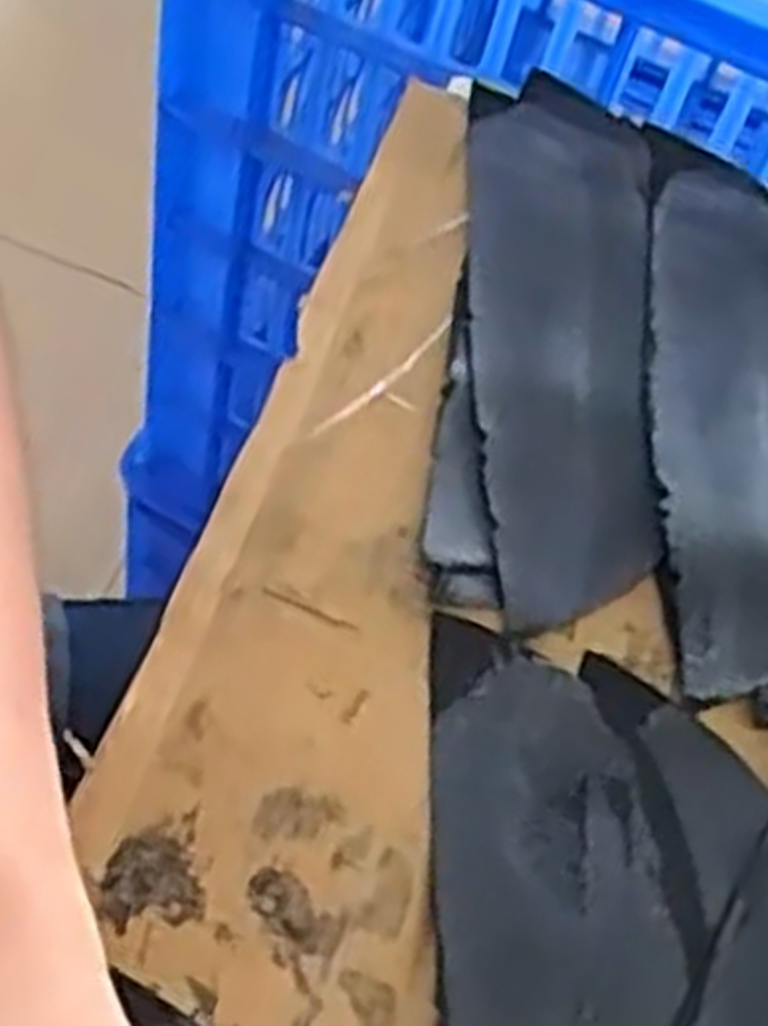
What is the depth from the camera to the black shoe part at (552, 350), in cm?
34.9
